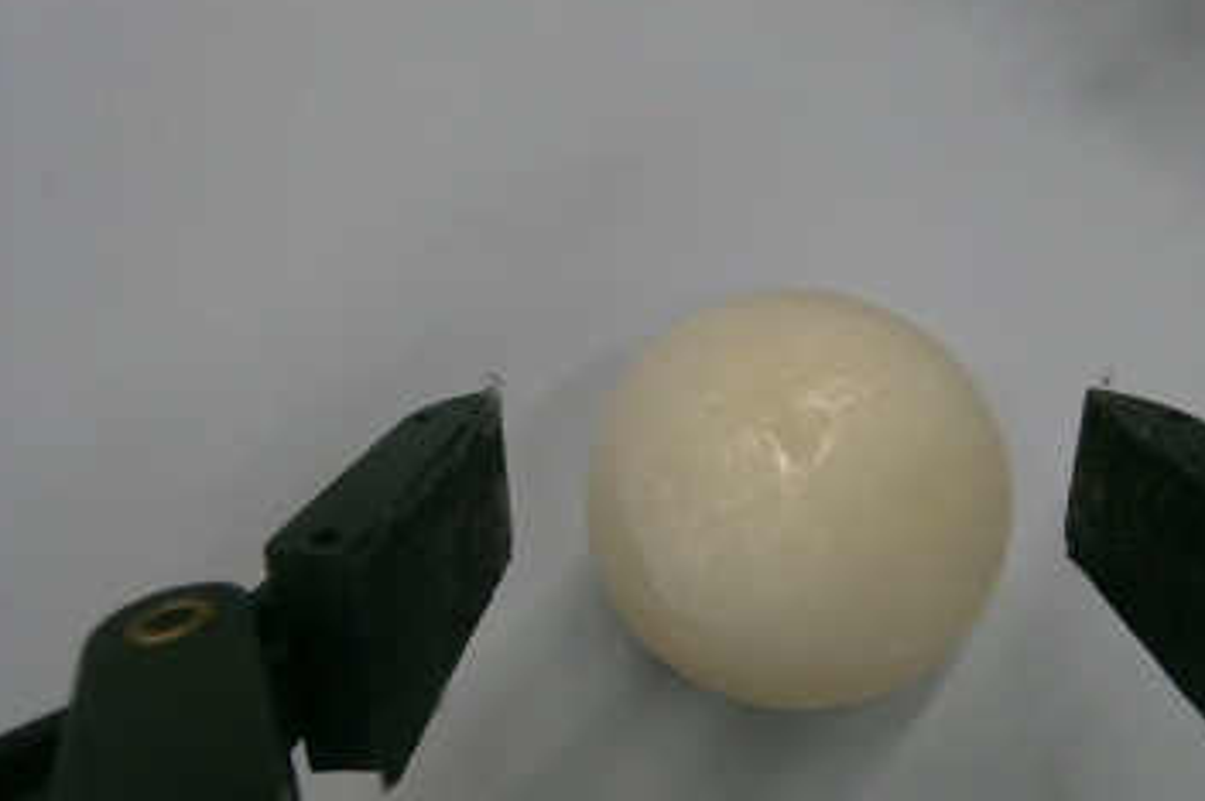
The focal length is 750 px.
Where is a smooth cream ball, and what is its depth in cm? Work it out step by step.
Position in the image: (799, 484)
Opposite edges: (590, 499), (1008, 499)
Span in pixels = 1008 - 590 = 418 px
Real span: about 6.3 cm
Distance = focal length * real span / span in pixels = 750 * 6.3 / 418 = 11.3 cm
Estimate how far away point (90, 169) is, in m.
0.177
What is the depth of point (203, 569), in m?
0.134
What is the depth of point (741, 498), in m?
0.108
